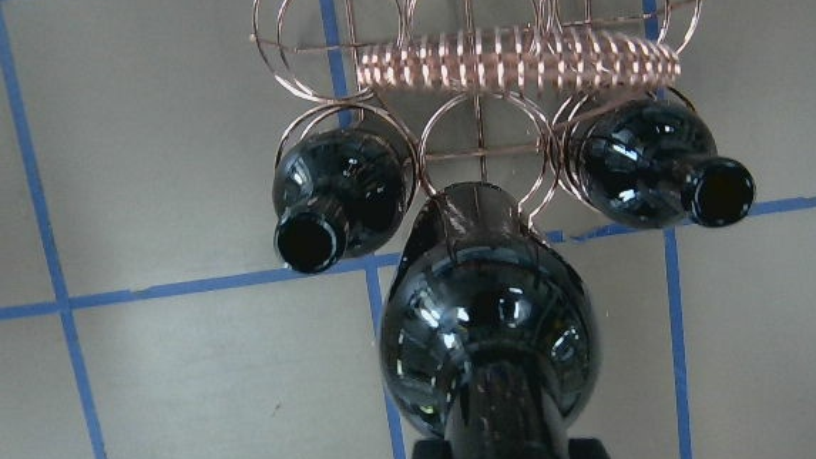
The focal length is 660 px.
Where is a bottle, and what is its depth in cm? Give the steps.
Position in the image: (647, 164)
Edge pixels: (661, 100), (661, 227)
Apparent size = 227 − 100 = 127 px
Real size ≈ 6.8 cm
Depth = focal length × real size / apparent size = 660 × 6.8 / 127 = 35.3 cm
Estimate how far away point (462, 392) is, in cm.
17.9
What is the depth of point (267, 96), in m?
0.500
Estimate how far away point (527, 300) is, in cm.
21.0
